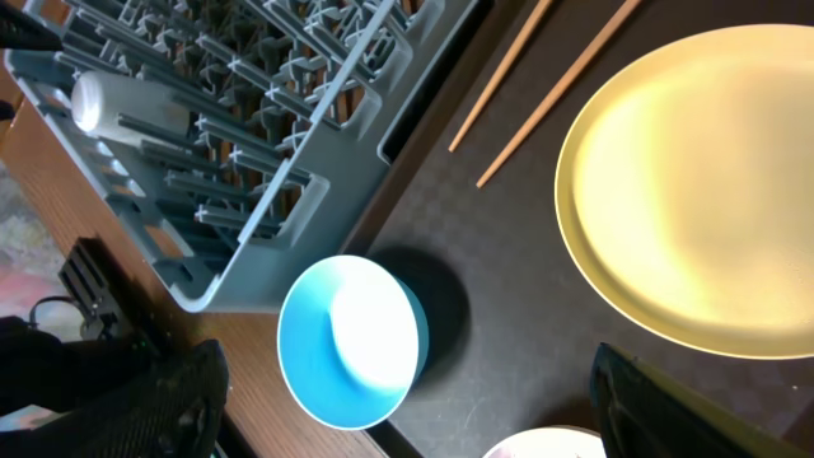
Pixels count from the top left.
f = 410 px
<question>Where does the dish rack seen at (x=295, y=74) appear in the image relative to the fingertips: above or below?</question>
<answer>above</answer>
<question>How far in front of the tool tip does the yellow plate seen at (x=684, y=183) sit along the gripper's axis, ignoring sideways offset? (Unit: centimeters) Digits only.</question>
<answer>16.8</answer>
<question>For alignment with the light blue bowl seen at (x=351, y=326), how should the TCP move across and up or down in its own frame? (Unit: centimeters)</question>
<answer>left by 4.3 / down by 14.3</answer>
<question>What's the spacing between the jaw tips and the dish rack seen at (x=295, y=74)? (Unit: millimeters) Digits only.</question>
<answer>353</answer>
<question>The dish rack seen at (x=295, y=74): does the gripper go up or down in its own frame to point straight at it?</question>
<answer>up</answer>
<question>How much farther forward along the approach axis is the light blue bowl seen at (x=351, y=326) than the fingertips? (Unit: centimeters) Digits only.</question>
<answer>20.1</answer>
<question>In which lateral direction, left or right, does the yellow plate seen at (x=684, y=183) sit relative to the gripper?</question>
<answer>right</answer>
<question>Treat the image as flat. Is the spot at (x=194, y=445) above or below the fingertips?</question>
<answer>below</answer>
